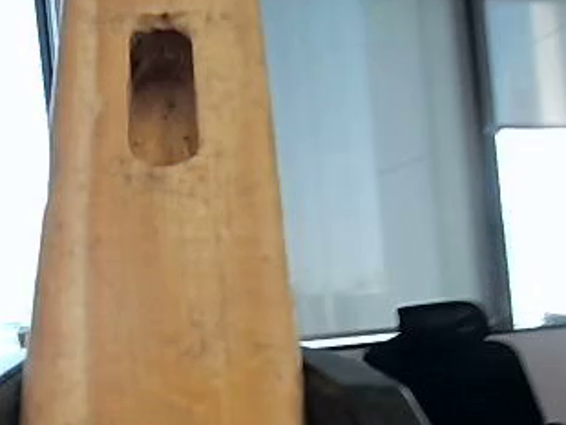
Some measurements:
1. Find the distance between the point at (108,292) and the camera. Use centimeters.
The point at (108,292) sits about 7.2 cm away.
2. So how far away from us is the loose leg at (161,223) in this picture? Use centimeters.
About 7.8 cm.
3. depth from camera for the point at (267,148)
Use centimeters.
8.9 cm.
